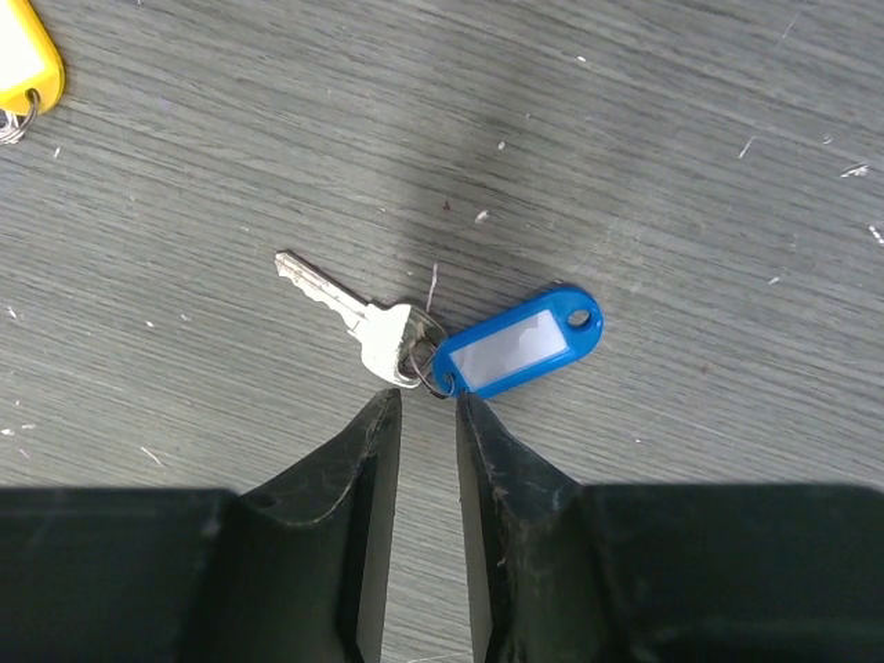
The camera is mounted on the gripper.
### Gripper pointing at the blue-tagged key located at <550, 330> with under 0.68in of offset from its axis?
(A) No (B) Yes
A

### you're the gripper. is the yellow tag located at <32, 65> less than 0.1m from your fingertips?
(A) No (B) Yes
A

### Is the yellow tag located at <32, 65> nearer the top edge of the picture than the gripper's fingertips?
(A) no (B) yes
B

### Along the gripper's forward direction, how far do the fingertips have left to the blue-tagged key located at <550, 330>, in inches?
0.4in

